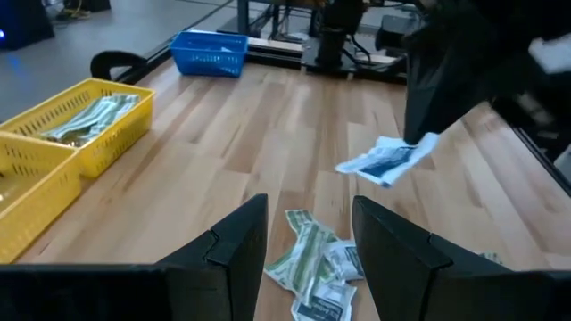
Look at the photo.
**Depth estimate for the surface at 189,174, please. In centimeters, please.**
38.0 cm

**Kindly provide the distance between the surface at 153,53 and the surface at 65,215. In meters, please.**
0.442 m

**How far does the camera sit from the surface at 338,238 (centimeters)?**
31.7 cm

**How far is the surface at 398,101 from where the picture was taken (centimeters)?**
61.3 cm

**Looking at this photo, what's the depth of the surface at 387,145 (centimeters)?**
19.0 cm

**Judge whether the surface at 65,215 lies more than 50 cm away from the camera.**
nope

